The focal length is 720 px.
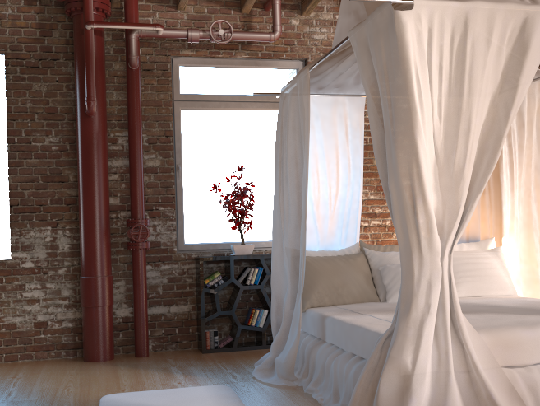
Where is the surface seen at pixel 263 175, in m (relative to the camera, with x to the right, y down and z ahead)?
(-0.06, -0.26, 6.92)

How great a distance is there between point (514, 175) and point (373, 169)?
5.35 feet

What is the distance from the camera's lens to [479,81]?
3454mm

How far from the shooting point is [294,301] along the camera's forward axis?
5168 mm

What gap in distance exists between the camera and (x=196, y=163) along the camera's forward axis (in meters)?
6.78

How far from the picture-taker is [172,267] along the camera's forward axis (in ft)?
21.6

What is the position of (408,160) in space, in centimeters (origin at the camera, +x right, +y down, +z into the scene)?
(65, -20, 339)

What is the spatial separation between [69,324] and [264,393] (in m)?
2.45

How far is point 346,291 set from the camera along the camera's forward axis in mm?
5236

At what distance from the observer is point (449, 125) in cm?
348

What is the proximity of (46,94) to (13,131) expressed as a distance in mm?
426

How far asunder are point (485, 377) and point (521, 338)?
1.40 ft

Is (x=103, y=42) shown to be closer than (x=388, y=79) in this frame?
No

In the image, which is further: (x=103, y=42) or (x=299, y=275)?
(x=103, y=42)

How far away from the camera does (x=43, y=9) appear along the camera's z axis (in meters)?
6.47

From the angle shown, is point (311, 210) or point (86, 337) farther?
point (86, 337)

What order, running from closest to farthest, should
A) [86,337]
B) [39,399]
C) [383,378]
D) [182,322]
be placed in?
[383,378] < [39,399] < [86,337] < [182,322]

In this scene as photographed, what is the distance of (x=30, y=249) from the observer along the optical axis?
6.33 m

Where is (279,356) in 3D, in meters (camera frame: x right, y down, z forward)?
(0.07, 1.06, 4.97)

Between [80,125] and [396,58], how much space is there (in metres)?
3.55

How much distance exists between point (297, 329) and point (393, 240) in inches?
101

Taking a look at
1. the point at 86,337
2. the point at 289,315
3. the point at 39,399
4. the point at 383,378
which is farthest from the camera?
the point at 86,337

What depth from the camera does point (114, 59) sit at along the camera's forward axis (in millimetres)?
6577
